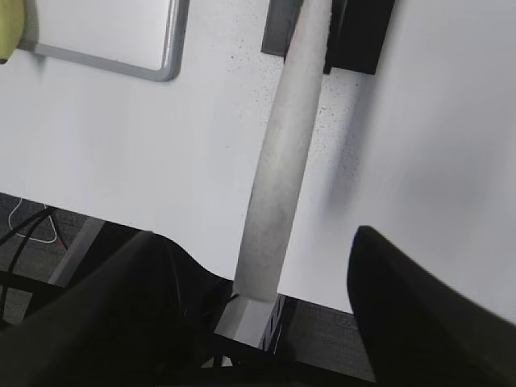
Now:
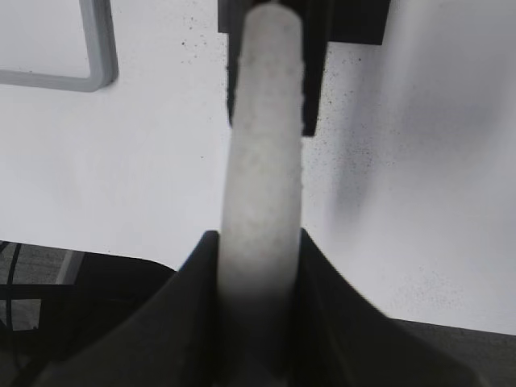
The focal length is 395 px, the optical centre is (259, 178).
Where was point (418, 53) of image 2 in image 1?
[398, 86]
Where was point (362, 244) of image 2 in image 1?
[344, 240]
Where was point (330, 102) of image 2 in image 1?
[332, 114]
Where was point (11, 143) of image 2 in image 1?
[78, 117]
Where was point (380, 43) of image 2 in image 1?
[373, 74]
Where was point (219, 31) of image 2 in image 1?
[261, 51]
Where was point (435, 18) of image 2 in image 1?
[412, 63]
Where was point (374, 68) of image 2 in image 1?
[367, 93]
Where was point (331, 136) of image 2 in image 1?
[330, 141]
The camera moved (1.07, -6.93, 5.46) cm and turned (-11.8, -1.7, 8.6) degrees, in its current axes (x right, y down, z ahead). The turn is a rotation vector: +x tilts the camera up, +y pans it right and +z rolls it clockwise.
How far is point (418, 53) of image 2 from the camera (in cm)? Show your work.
Match in image 1: (398, 86)
Lens distortion: small
Without the rotation = (398, 86) rotated by (11.8, 1.7, -8.6) degrees = (400, -30)
Shift in y = -30 - 53 = -83 px
Pixels from centre = -30 - 178 = -208 px
Depth = (focal length * move down - pixels from centre * move ahead) / shift = (395 * (-6.93) - (-208) * 5.46) / (-83) = (-2737.35 - (-1135.68)) / (-83) = -1601.67 / (-83) = 19.3 cm
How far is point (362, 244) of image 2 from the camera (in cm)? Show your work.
Match in image 1: (344, 240)
Lens distortion: small
Without the rotation = (344, 240) rotated by (11.8, 1.7, -8.6) degrees = (358, 144)
Shift in y = 144 - 244 = -100 px
Pixels from centre = 144 - 178 = -34 px
Depth = (focal length * move down - pixels from centre * move ahead) / shift = (395 * (-6.93) - (-34) * 5.46) / (-100) = (-2737.35 - (-185.64)) / (-100) = -2551.71 / (-100) = 25.5 cm
